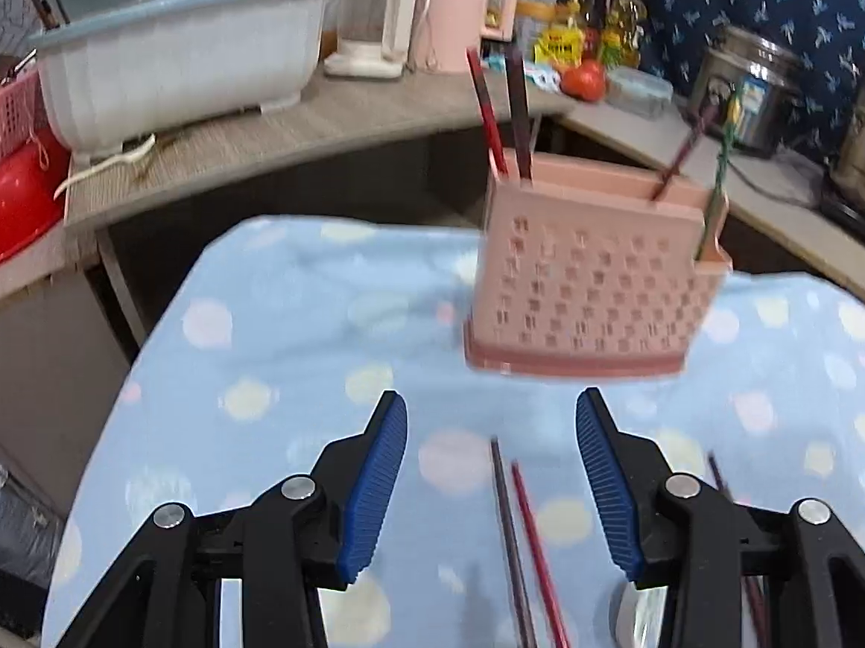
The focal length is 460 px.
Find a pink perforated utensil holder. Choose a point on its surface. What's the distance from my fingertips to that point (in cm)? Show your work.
Where the fingertips would meet: pixel (488, 399), depth ≈ 13.1 cm
Pink perforated utensil holder: pixel (589, 272), depth ≈ 29.3 cm
Ahead = object depth - fingertip depth = 29.3 - 13.1 = 16.2 cm
Right of the fingertips ≈ 6.6 cm
Down from the fingertips ≈ -3.9 cm
Straight-line distance = √(ahead² + right² + down²) = √(16.2² + 6.6² + (-3.9)²) = 17.9 cm
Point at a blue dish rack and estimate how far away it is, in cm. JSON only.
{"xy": [184, 42], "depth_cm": 38.3}
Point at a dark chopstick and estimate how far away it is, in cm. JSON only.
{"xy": [518, 585], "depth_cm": 21.8}
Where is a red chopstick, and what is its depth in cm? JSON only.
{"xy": [553, 599], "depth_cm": 21.1}
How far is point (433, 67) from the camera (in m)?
0.809
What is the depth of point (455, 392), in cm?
31.9
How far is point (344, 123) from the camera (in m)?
0.547
